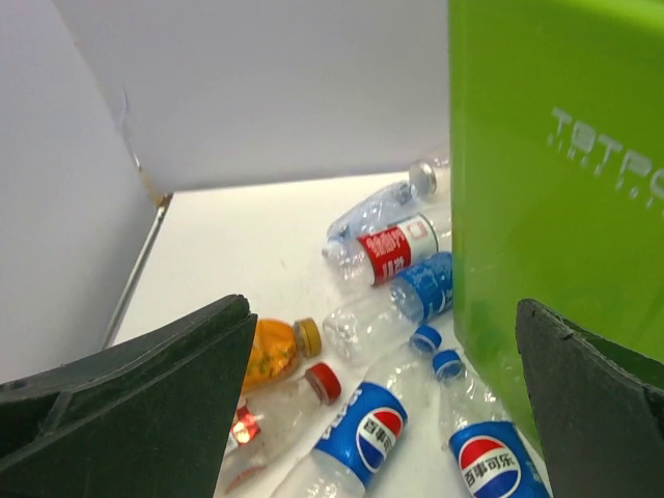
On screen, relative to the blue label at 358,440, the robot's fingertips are higher.
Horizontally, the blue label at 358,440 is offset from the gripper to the left.
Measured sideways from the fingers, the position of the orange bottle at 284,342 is 11.3 centimetres left.
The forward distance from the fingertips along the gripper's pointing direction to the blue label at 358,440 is 3.5 centimetres.
